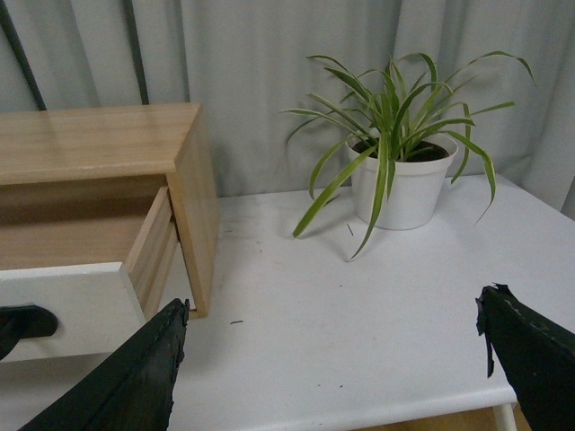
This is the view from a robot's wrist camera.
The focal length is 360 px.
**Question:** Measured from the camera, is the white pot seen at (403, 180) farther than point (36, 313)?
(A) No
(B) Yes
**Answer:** B

